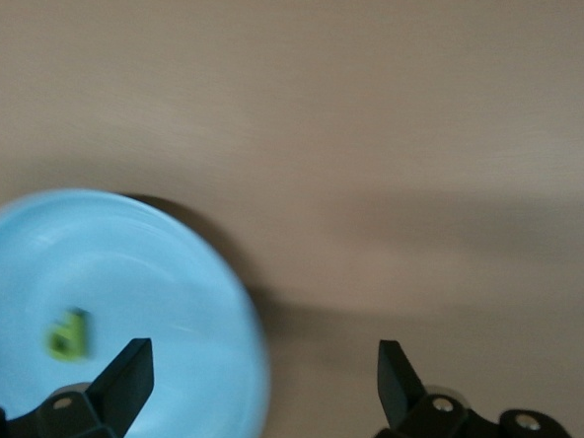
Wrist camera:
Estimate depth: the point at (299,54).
That's 21.1 cm.
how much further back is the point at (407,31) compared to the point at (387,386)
by 6.7 cm
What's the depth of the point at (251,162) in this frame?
22.0 cm.
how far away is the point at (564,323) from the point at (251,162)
Looks like 19.8 cm.
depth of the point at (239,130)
21.9 cm.
